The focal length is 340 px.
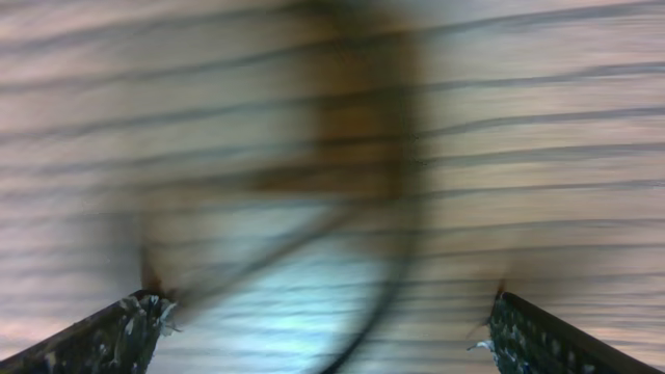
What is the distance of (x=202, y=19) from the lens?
69mm

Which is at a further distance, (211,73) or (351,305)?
(351,305)

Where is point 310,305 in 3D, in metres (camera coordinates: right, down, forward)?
(-0.005, 0.034, 0.095)

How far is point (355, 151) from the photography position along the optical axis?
78 mm

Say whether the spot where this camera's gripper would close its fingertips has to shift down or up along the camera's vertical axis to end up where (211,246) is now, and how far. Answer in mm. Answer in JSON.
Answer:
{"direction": "up", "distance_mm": 19}

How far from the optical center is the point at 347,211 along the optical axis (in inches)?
3.31

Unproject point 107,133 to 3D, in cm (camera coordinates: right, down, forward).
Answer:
(-5.1, -1.2, 7.8)

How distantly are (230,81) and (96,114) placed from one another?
3.2 centimetres

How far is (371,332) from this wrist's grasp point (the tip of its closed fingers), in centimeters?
1.6

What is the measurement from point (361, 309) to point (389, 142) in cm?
4.8

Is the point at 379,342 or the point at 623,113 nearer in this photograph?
the point at 623,113

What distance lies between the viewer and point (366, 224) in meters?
0.085

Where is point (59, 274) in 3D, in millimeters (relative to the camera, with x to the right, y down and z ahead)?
(-75, 25, 93)

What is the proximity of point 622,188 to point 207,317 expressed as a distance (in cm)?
11.4

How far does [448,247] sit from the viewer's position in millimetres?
87

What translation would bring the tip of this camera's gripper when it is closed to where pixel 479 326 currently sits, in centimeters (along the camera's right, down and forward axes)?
(4.4, 0.6, 0.2)

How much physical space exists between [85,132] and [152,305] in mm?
47

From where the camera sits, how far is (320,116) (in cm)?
7.6

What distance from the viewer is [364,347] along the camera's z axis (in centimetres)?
10.1

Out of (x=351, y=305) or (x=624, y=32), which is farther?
(x=351, y=305)

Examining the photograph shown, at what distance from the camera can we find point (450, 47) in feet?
0.229

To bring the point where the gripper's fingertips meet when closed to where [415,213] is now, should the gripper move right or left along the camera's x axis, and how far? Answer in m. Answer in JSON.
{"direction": "right", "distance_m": 0.022}

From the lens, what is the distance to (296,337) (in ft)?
0.327

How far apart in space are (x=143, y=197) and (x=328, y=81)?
0.054 meters

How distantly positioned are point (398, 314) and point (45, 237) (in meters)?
0.098
